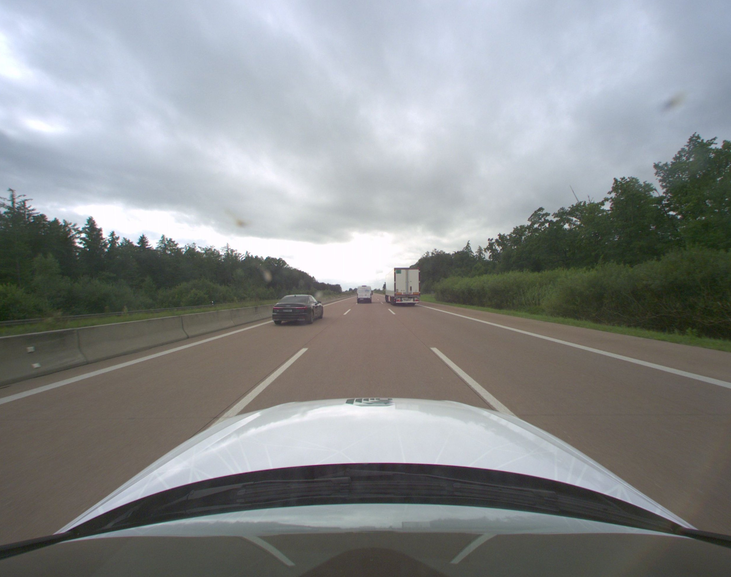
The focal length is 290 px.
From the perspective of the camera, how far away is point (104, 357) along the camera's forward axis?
268 inches

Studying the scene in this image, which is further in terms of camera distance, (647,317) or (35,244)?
(35,244)

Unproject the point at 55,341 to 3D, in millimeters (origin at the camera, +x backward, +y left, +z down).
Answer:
(-5921, 6453, 1096)

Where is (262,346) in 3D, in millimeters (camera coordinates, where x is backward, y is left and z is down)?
(-8246, 2981, 1655)

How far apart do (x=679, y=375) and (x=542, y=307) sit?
61.9ft

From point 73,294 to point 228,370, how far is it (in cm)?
5195

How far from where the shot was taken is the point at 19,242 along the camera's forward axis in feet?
187

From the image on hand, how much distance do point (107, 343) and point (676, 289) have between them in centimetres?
1994

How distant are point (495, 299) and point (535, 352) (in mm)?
22829

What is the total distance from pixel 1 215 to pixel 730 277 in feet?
326

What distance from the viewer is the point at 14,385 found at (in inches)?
194

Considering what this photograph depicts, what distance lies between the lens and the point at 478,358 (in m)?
6.41

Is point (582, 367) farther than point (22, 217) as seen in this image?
No

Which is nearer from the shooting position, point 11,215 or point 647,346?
point 647,346

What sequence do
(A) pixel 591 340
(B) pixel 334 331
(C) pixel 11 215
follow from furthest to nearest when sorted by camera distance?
1. (C) pixel 11 215
2. (B) pixel 334 331
3. (A) pixel 591 340

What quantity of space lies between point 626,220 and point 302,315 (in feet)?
165

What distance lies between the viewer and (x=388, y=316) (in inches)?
689

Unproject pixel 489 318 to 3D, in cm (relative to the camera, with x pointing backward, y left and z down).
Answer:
(-1563, -677, 162)

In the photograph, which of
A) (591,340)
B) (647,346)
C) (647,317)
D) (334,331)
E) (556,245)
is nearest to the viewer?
(647,346)

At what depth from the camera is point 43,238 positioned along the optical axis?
229 ft

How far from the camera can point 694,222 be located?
28.5 metres

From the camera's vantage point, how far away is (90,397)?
4285 millimetres

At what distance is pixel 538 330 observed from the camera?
10.6 meters
